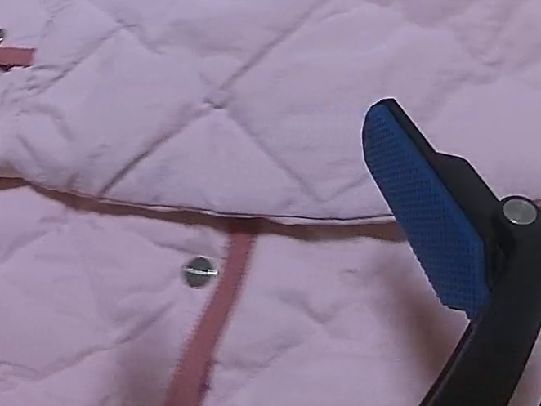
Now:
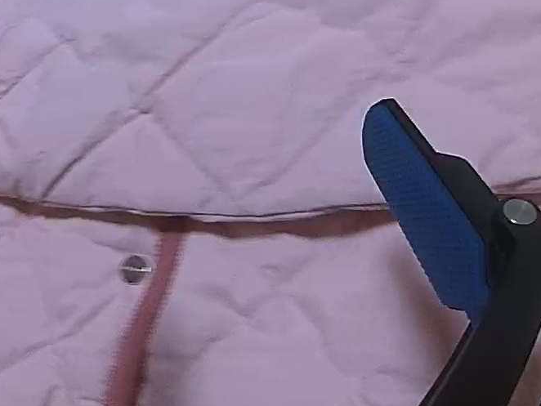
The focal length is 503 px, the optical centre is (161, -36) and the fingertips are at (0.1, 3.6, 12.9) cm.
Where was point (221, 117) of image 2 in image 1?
[306, 114]
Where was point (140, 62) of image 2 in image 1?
[214, 52]
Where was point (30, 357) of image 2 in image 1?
[80, 362]
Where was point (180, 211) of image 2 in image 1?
[258, 212]
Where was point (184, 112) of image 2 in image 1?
[265, 107]
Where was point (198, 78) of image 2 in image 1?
[279, 71]
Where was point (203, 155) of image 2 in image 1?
[286, 154]
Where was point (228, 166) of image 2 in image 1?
[314, 166]
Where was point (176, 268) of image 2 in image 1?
[247, 271]
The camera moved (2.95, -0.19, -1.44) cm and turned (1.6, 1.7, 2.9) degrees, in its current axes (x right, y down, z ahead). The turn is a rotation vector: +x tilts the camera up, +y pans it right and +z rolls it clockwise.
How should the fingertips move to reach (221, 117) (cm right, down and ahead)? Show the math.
Same point in image 1: (306, 114)
Lens distortion: too large to triangulate
Estimated depth ≈ 20.0 cm
Right of the camera ≈ 2.5 cm
Down from the camera ≈ 6.3 cm
From the fingertips = (right, down, depth) - fingertips = (2.5, 6.3, 20.0) - (0.1, 3.6, 12.9) = (2.4, 2.7, 7.1) cm
Would the fingertips close on that exact spot? no
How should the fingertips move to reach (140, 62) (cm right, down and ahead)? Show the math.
Same point in image 1: (214, 52)
Lens distortion: small
Corrected for the turn = (214, 52) rotated by (-1.6, -1.7, -2.9) degrees = (204, 64)
Disparity in x = 204 - 140 = 64 px
Pixels from centre = 204 - 161 = 43 px
Depth = (focal length × move right - pixels from centre × move ahead) / disparity = (503 × 2.95 - 43 × (-1.44)) / 64 = (1483.85 - (-61.92)) / 64 = 1545.77 / 64 = 24.2 cm
Right of the camera = (x - centre x) × depth / focal length = (140 - 161) × 24.2 / 503 = -1.0 cm
Down from the camera = (y - centre y) × depth / focal length = (62 - (-36)) × 24.2 / 503 = 4.7 cm
From the fingertips = (right, down, depth) - fingertips = (-1.0, 4.7, 24.2) - (0.1, 3.6, 12.9) = (-1.1, 1.1, 11.3) cm
Would the fingertips close on that exact spot? no
